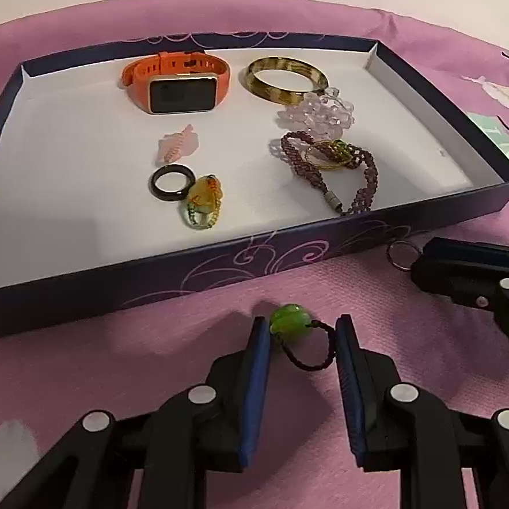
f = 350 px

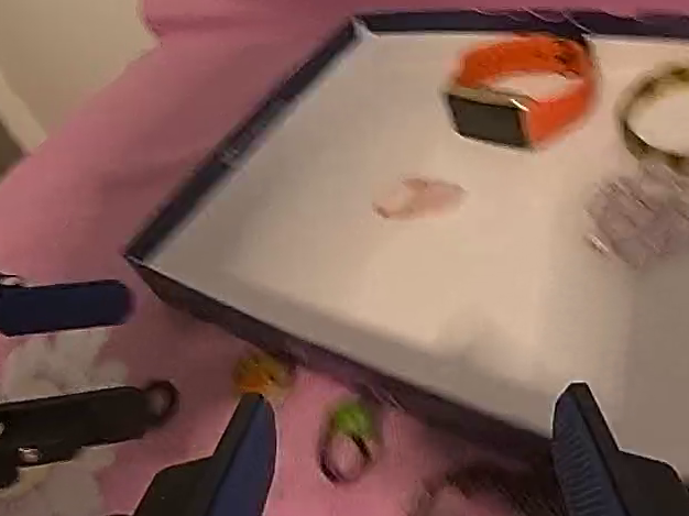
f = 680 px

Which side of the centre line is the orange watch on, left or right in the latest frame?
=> right
